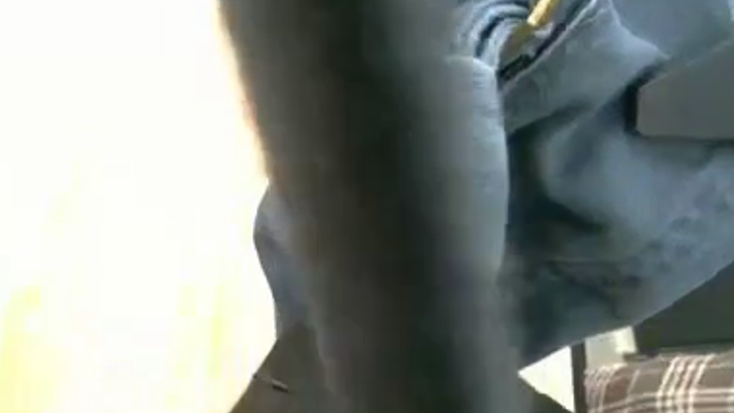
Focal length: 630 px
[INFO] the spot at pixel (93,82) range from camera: 318 mm.
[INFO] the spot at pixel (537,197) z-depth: 146 mm.
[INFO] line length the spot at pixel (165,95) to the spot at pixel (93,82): 38 mm.
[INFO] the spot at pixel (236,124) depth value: 369 mm.
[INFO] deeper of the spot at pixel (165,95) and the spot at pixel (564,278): The spot at pixel (165,95).
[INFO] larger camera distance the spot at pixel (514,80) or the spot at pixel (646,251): The spot at pixel (646,251).
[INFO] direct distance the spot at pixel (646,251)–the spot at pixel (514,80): 56 mm.
